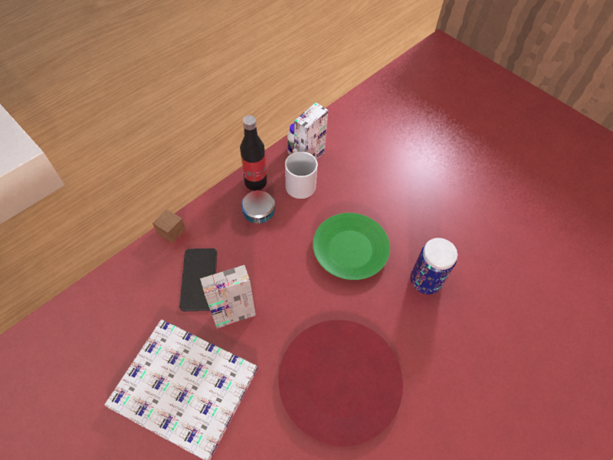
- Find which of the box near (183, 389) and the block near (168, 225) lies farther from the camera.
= block
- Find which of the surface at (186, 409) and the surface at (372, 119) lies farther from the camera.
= surface at (372, 119)
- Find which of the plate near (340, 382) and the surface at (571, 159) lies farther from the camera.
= surface at (571, 159)
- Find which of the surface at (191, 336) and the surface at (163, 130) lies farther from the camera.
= surface at (163, 130)
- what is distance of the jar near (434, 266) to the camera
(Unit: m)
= 1.050
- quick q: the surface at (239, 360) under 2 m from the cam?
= Yes
